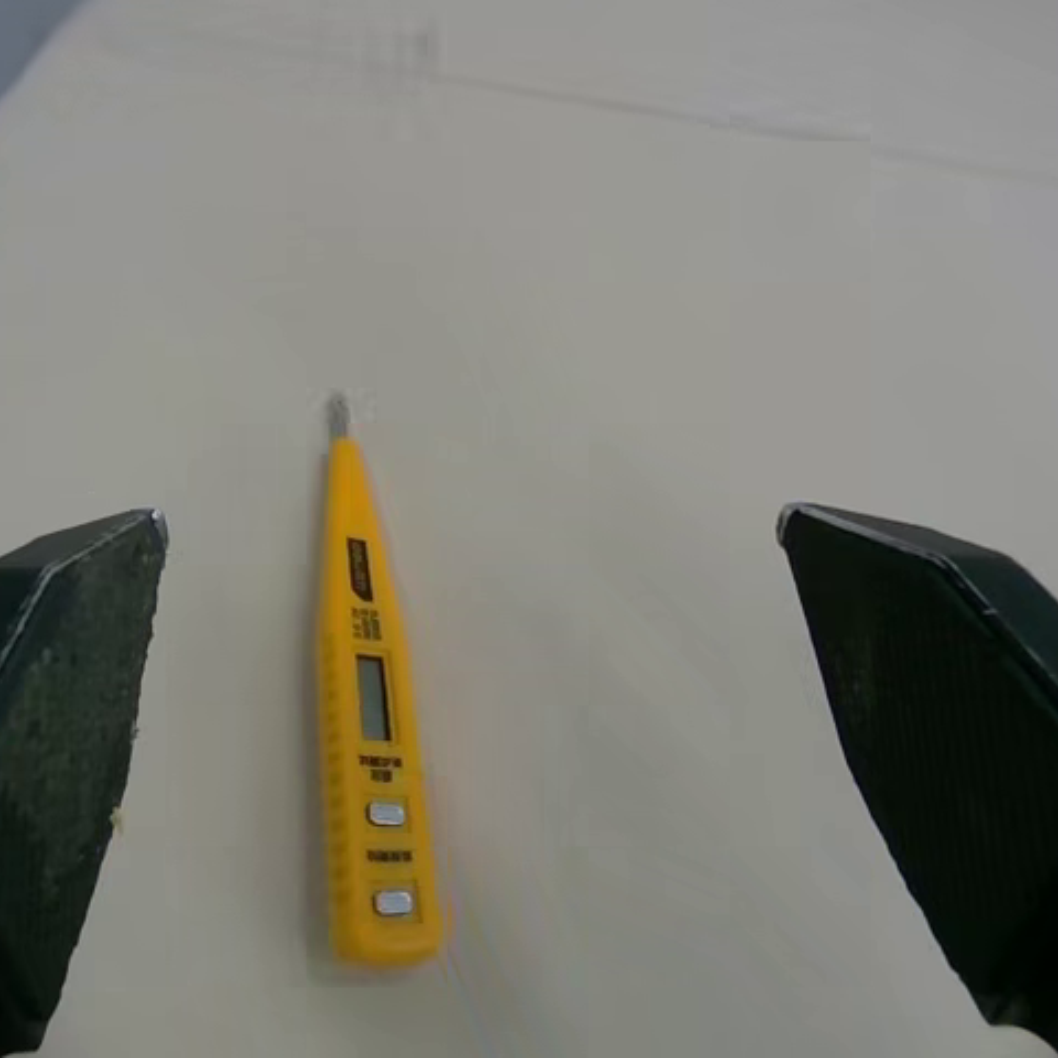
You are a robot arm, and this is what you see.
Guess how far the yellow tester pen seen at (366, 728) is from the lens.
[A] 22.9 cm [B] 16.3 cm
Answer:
B
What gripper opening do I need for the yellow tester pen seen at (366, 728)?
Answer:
1.8 cm
